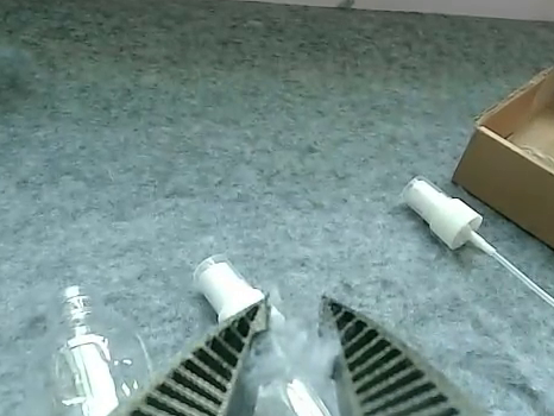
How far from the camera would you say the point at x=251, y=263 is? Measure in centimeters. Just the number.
25.3
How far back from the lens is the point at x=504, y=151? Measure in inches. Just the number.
11.4
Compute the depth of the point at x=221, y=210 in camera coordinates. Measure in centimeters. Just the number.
27.4
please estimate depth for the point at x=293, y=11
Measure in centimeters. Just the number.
44.8
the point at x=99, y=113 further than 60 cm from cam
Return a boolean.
False
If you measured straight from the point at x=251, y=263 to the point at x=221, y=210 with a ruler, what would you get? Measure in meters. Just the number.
0.036
